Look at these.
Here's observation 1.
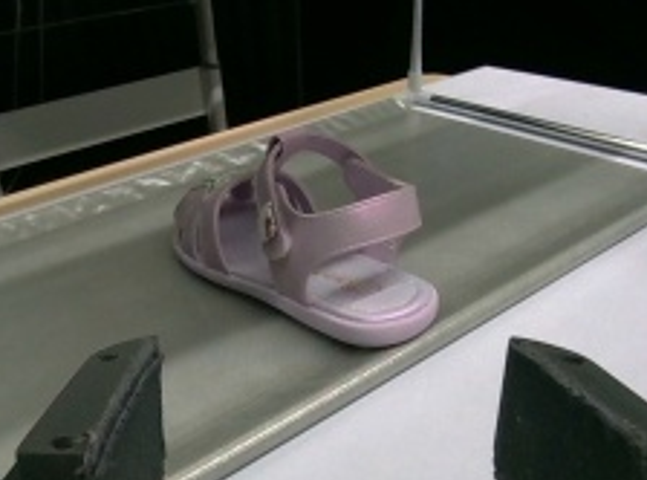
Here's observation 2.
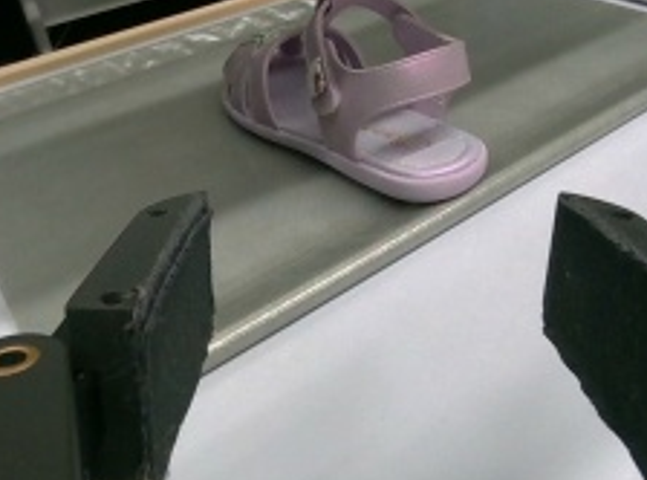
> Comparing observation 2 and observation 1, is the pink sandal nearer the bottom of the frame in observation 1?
yes
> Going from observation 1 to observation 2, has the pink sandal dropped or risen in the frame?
risen
